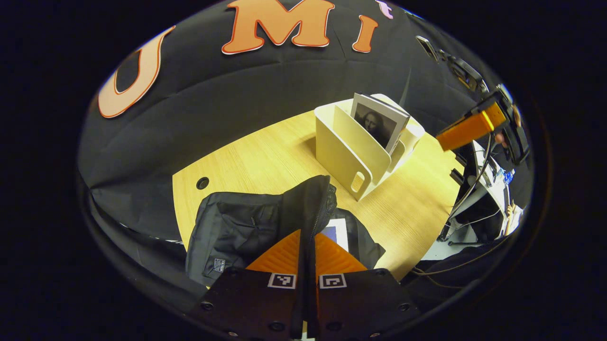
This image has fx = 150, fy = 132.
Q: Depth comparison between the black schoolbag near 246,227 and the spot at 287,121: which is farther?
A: the spot at 287,121
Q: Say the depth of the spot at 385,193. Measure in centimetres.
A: approx. 40.9 cm
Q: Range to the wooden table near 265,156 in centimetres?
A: approx. 49.6 cm
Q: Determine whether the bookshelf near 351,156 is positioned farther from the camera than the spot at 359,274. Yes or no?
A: yes
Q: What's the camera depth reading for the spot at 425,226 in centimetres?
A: approx. 33.3 cm
